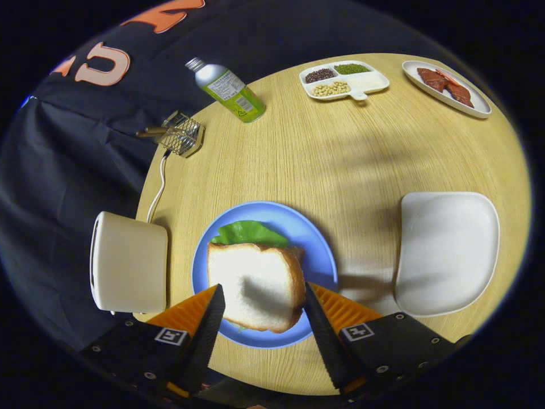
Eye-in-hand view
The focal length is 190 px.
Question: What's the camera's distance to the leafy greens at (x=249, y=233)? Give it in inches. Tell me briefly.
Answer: It's 8.7in away.

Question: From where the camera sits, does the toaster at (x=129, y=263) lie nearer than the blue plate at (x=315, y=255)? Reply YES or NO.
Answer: NO

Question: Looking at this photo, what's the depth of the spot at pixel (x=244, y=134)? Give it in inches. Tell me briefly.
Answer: About 13.5in from the camera.

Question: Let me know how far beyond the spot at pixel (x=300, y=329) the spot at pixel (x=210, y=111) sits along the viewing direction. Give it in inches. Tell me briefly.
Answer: About 13.2in.

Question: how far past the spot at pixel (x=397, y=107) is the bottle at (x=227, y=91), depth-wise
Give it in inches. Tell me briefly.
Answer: Something like 2.4in.

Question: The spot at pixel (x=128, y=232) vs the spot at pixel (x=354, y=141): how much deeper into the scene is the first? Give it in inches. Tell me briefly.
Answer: Looks like 1.7in.

